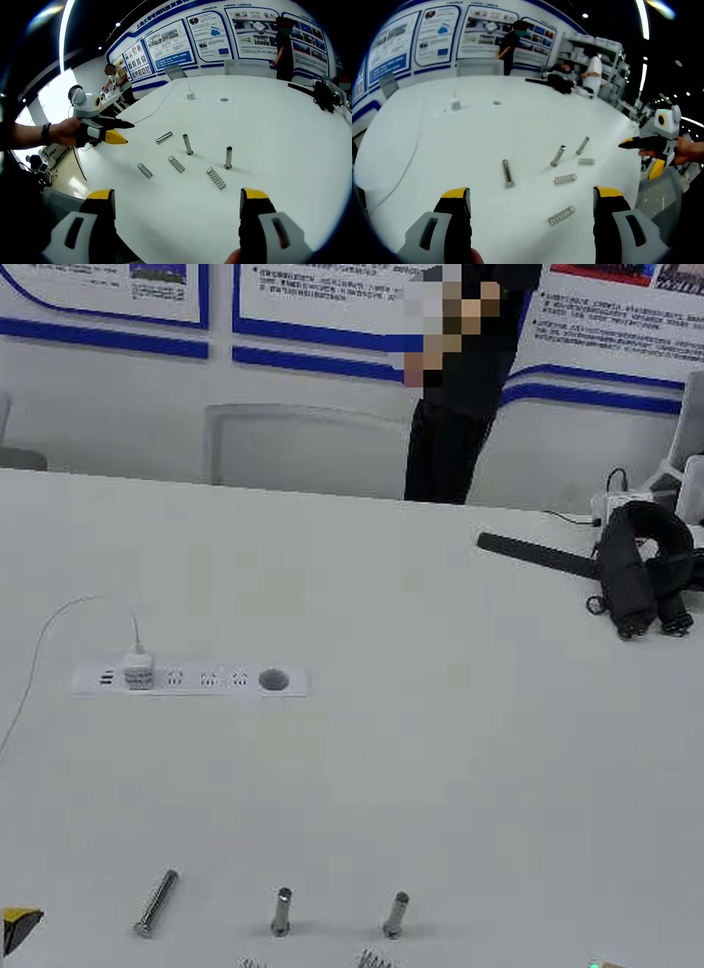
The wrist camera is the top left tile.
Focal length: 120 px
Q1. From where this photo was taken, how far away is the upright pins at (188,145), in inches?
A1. Close to 10.6 inches.

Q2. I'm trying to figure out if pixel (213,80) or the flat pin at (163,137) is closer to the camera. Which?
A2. The flat pin at (163,137), it seems.

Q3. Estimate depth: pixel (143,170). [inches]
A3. About 11.0 inches from the camera.

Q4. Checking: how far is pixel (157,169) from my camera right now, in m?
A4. About 0.280 meters from the camera.

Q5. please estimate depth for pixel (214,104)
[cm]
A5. Roughly 46.9 centimeters.

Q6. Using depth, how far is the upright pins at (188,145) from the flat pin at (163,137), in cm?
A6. I get 11.9 centimeters.

